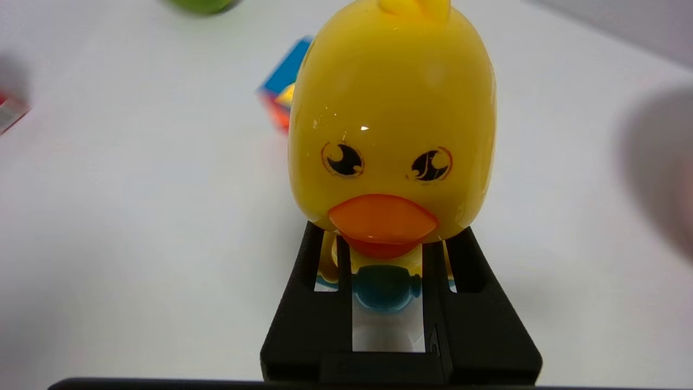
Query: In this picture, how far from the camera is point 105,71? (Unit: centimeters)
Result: Around 34.1 centimeters
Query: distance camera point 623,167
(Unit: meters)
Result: Around 0.265 meters
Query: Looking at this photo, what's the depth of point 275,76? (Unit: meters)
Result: Around 0.251 meters
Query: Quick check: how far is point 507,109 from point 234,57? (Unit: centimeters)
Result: Around 25.4 centimeters
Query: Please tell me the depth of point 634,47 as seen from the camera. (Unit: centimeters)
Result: Around 30.9 centimeters
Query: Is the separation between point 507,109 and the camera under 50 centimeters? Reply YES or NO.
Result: YES
